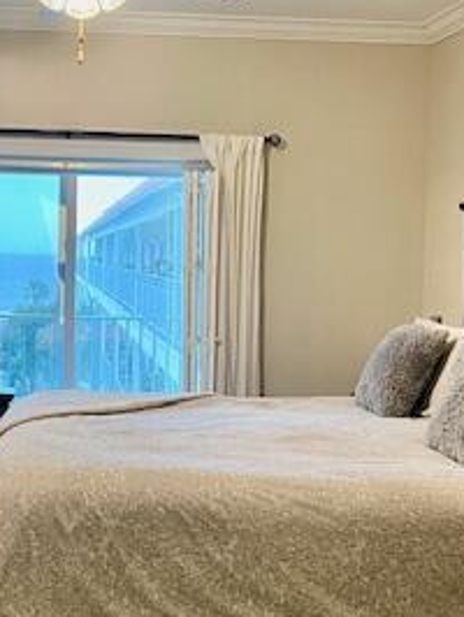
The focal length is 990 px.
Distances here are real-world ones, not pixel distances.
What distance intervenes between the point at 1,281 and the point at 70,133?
0.90 metres

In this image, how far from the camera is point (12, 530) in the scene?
241 centimetres

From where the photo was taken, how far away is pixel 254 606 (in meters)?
2.50

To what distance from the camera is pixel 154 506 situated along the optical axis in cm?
248

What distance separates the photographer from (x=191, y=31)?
17.3ft

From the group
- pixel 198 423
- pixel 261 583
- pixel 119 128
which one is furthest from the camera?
pixel 119 128

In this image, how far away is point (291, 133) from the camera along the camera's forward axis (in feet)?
17.8

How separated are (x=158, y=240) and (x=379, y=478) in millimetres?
2942

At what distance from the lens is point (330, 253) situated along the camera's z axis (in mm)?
5532

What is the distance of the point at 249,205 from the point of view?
5.31 metres

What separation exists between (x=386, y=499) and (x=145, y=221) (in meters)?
3.13

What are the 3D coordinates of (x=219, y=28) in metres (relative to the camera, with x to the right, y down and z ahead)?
(-0.07, -1.49, 5.29)

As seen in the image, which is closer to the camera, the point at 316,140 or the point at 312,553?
the point at 312,553

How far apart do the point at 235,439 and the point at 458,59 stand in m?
2.80

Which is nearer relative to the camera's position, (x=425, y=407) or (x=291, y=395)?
(x=425, y=407)

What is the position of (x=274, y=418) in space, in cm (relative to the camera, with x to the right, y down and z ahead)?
(16, 43, 386)

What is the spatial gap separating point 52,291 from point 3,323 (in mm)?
324

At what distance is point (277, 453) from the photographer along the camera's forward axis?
10.2ft

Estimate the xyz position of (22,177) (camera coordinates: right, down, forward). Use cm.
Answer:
(-115, -72, 528)

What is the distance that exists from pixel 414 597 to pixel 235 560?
1.53 feet

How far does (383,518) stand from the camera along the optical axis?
2576 millimetres

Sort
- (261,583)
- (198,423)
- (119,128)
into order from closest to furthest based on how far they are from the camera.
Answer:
(261,583) → (198,423) → (119,128)
